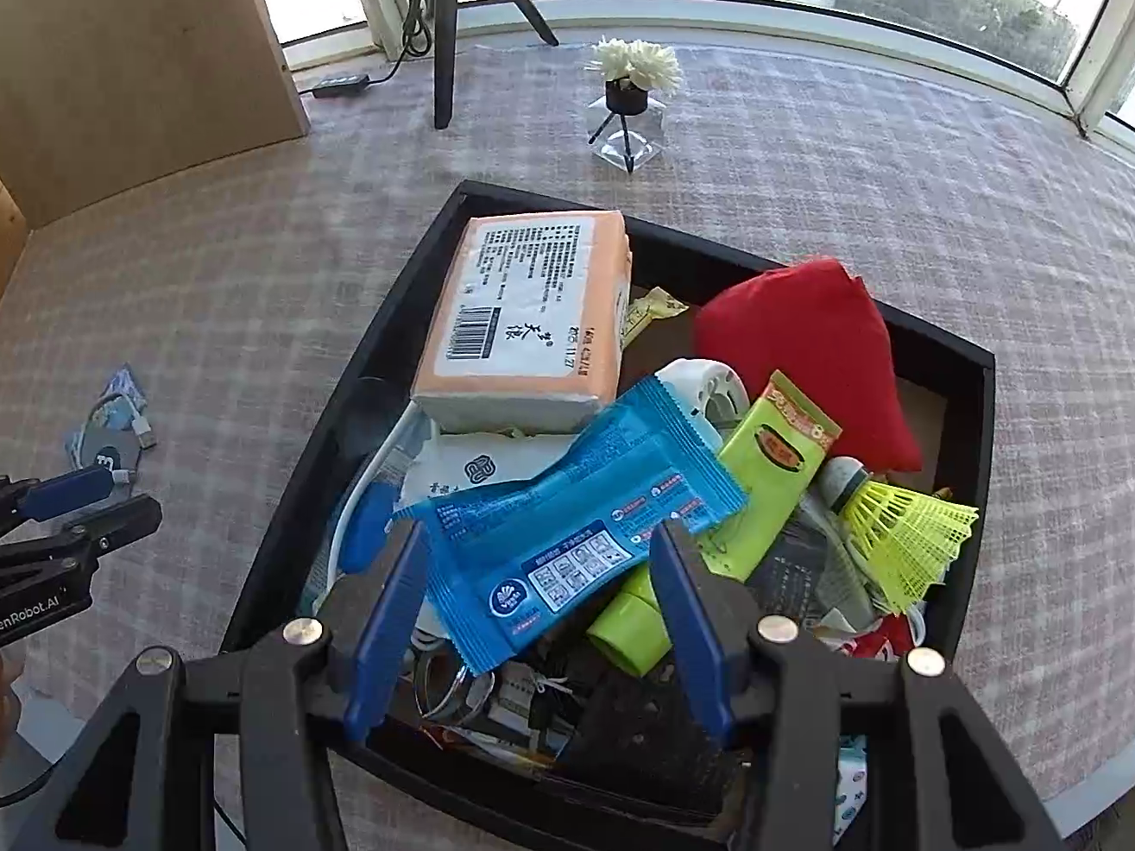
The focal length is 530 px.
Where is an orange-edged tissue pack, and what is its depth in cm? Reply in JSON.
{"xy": [529, 317], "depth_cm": 22.9}
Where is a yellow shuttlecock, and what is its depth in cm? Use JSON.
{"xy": [913, 541], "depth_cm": 17.8}
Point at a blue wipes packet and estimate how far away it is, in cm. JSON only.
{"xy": [572, 532], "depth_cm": 19.2}
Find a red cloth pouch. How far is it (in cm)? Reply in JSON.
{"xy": [805, 351], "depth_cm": 23.7}
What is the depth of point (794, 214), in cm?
33.3
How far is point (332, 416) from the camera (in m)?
0.27
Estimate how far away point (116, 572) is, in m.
0.29
